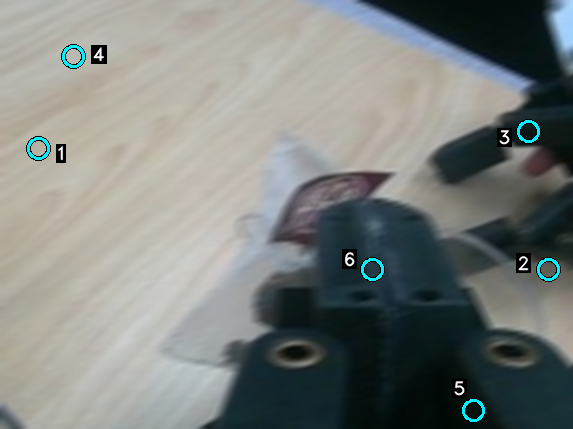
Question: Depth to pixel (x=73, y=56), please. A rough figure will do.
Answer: Roughly 0.43 m from the viewpoint.

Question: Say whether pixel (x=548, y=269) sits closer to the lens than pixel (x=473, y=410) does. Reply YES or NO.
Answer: NO.

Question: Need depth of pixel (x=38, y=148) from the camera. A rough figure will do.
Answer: I'd say 0.37 m.

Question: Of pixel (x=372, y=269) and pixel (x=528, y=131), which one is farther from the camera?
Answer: Pixel (x=528, y=131) is further away.

